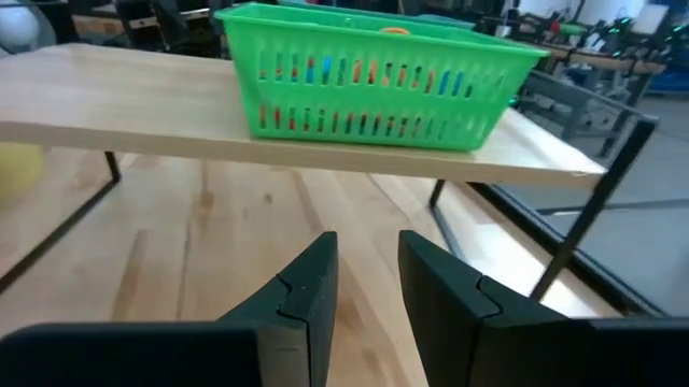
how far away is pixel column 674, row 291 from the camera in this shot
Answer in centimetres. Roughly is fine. It's about 171 cm away.
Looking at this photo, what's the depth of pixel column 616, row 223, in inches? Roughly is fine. I'd estimate 88 in.
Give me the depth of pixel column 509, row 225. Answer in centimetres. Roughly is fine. It's about 42 cm away.
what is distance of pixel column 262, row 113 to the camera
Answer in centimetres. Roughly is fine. Around 17 cm.
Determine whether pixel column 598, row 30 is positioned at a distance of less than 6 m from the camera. Yes.
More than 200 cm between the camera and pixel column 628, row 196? Yes.
